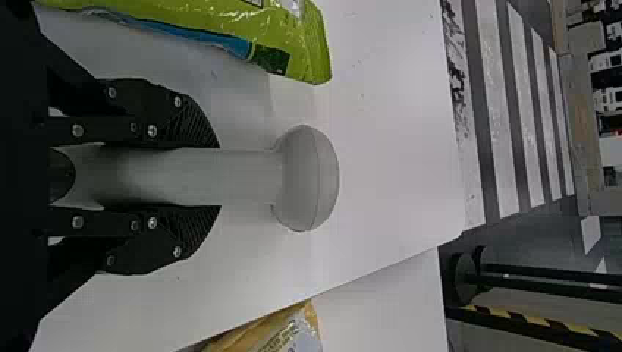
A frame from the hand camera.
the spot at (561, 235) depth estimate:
4078 millimetres.
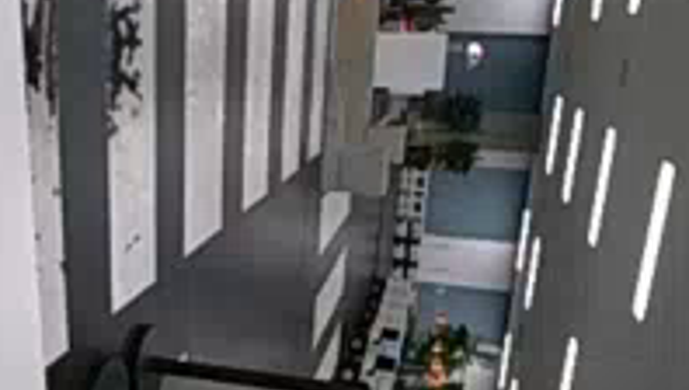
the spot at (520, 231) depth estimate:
14465 millimetres.
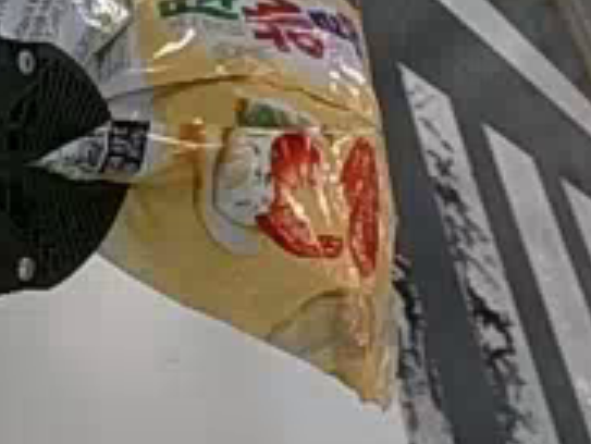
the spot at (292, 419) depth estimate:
450 millimetres.
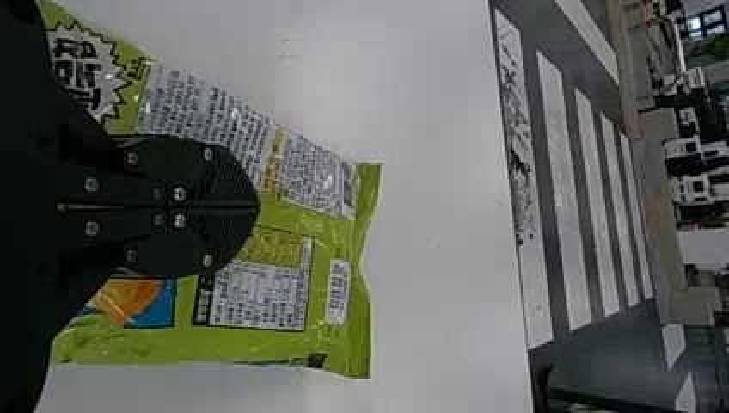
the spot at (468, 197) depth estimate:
471 millimetres.
